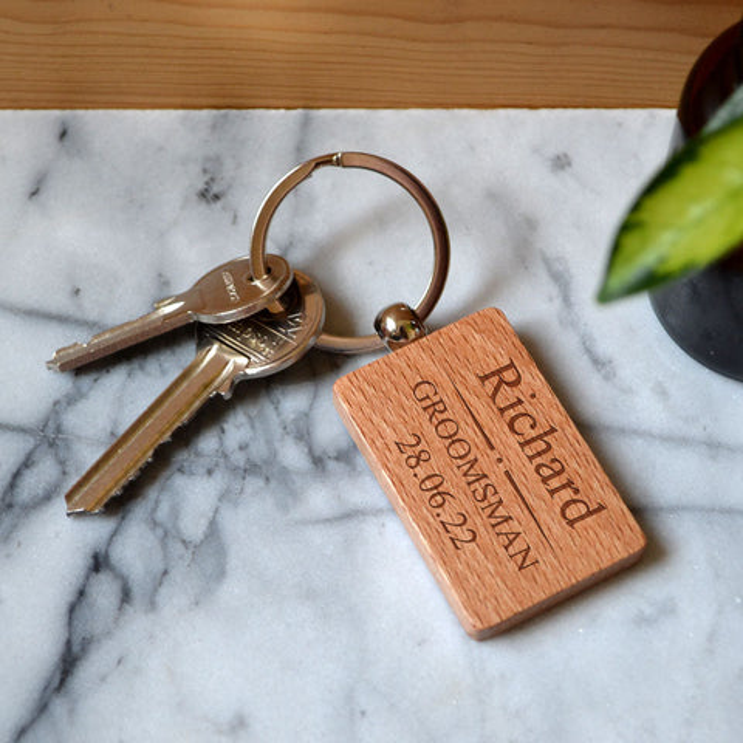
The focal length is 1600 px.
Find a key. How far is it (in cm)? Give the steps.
Pixel: (208, 380)
Opposite edges: (68, 503), (316, 290)
Span in pixels = sqrt((316 - 68)^2 + (503 - 290)^2) = 327 px
True span: about 5.4 cm
Depth = focal length * true span / span in pixels = 1600 * 5.4 / 327 = 26.4 cm
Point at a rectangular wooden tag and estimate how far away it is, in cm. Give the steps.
Pixel: (488, 472)
Opposite edges: (401, 349), (571, 593)
Span in pixels = sqrt((571 - 401)^2 + (593 - 349)^2) = 297 px
True span: about 4.7 cm
Depth = focal length * true span / span in pixels = 1600 * 4.7 / 297 = 25.3 cm
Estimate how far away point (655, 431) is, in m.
0.266
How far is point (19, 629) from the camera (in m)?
0.253
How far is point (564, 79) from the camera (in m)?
0.290
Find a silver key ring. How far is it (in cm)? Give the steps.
Pixel: (390, 174)
Opposite edges: (279, 181), (441, 290)
Span in pixels = sqrt((441 - 279)^2 + (290 - 181)^2) = 195 px
True span: about 3.2 cm
Depth = focal length * true span / span in pixels = 1600 * 3.2 / 195 = 26.3 cm
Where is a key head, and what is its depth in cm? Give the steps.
Pixel: (273, 332)
Opposite edges: (200, 347), (324, 304)
Span in pixels = sqrt((324 - 200)^2 + (347 - 304)^2) = 131 px
True span: about 2.2 cm
Depth = focal length * true span / span in pixels = 1600 * 2.2 / 131 = 26.9 cm
